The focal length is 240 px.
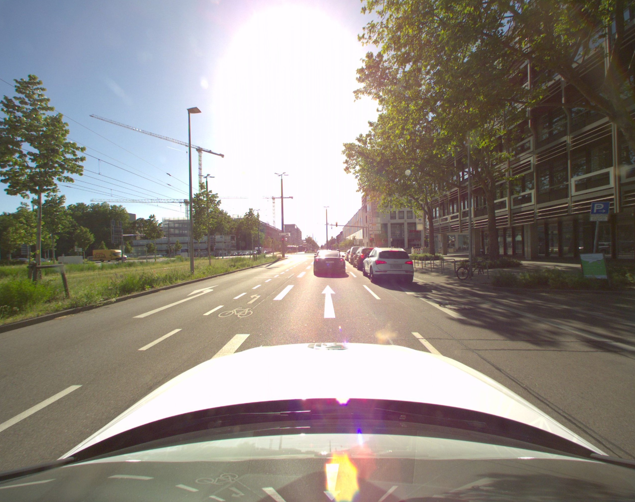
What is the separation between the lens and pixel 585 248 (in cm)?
2005

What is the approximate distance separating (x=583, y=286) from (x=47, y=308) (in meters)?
15.9

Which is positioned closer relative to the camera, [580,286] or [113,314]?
[113,314]

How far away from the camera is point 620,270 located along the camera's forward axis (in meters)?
9.34

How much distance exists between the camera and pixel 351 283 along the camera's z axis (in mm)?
10544

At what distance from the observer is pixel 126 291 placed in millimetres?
8302

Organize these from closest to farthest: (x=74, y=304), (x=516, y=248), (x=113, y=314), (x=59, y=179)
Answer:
1. (x=113, y=314)
2. (x=74, y=304)
3. (x=59, y=179)
4. (x=516, y=248)

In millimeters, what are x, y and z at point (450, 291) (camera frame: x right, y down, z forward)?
(4795, 1454, 8687)

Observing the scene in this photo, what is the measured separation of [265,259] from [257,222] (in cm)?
420

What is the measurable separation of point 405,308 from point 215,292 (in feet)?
20.6

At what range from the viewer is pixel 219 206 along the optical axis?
57.8 feet

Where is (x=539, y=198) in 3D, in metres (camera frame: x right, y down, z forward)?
(17.41, -4.06, 18.62)

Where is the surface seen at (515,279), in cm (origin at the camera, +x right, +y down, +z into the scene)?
(765, 108, 921)

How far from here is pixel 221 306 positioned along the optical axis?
6536 millimetres

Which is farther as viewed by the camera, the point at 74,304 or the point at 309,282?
the point at 309,282

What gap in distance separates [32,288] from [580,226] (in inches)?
1195

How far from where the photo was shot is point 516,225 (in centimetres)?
2402

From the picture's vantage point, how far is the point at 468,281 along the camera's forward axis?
11429mm

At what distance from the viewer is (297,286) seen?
393 inches

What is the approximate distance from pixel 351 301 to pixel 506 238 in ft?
112

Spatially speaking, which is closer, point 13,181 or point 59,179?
point 13,181

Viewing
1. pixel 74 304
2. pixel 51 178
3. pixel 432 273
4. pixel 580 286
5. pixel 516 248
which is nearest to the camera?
pixel 74 304

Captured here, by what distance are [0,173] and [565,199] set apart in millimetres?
26141
